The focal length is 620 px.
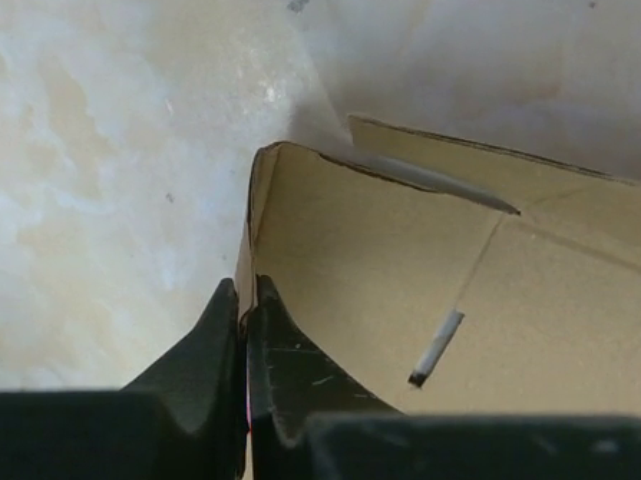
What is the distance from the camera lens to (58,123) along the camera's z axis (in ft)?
0.532

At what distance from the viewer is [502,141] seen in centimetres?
13.6

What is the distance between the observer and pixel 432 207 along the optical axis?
0.145 m

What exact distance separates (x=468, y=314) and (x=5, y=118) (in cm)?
13.6

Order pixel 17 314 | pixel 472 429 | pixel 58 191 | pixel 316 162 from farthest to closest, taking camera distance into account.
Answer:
pixel 17 314
pixel 58 191
pixel 316 162
pixel 472 429

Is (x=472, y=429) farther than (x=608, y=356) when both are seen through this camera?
No

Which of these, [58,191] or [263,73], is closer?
[263,73]

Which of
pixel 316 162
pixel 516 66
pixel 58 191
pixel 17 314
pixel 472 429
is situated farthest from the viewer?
pixel 17 314

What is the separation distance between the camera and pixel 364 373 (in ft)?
0.569

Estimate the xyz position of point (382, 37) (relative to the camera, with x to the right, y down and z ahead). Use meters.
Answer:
(0.013, -0.042, 0.130)

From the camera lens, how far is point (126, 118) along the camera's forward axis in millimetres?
156

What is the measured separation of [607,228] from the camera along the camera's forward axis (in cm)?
13.8

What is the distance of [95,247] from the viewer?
183 mm

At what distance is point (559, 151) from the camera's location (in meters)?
0.134

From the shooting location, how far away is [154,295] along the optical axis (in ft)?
0.616

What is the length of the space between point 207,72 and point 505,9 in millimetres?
66

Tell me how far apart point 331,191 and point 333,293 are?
0.094 feet

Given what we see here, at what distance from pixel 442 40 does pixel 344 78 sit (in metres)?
0.022

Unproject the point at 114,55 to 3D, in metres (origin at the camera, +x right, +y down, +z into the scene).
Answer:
(-0.051, -0.046, 0.147)

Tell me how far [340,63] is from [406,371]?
8.3 centimetres

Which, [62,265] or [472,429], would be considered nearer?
[472,429]

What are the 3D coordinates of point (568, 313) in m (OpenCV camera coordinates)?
(0.056, 0.016, 0.150)

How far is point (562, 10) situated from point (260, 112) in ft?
0.218
